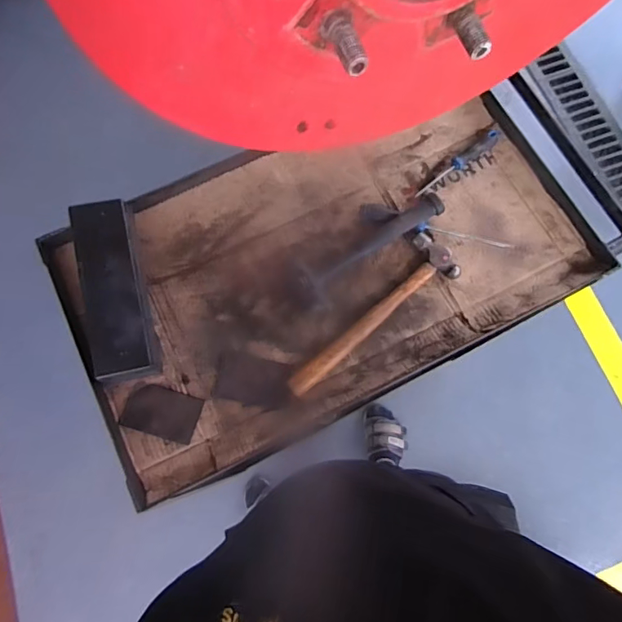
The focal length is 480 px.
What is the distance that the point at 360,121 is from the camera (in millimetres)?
301

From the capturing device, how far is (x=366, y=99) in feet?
0.93

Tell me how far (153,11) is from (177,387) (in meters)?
0.61

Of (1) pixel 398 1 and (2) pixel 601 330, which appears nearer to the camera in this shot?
(1) pixel 398 1

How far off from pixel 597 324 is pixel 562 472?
49.0 centimetres

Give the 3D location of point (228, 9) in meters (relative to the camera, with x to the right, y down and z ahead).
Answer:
(-0.034, -0.124, 0.196)

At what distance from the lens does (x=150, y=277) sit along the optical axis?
77.7 centimetres

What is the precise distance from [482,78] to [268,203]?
537mm

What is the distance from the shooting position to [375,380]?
72.2 cm

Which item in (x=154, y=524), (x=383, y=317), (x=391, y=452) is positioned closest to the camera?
(x=154, y=524)

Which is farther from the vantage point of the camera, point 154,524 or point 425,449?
point 425,449

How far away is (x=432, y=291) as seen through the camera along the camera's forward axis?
2.554 ft

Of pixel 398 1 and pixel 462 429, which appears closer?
pixel 398 1

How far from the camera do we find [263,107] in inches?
10.29

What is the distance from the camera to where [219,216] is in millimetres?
813

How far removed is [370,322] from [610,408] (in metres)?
1.13

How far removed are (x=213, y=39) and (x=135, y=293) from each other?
56.3cm

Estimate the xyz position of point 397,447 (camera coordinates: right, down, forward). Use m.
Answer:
(0.258, 0.410, 1.427)

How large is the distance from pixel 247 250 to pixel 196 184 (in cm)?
15.1

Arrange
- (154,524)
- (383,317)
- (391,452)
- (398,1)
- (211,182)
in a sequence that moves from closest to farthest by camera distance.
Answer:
(398,1) → (154,524) → (383,317) → (211,182) → (391,452)

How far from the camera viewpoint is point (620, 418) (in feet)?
4.81

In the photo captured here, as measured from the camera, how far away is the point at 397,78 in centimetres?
27.3

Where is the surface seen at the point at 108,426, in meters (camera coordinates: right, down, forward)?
(-0.290, 0.166, 0.682)
